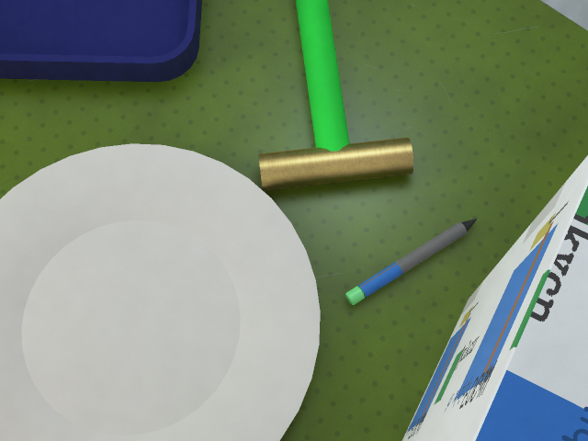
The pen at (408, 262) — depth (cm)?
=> 60.2
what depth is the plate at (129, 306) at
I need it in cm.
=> 59.9
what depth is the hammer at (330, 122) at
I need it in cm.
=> 61.9
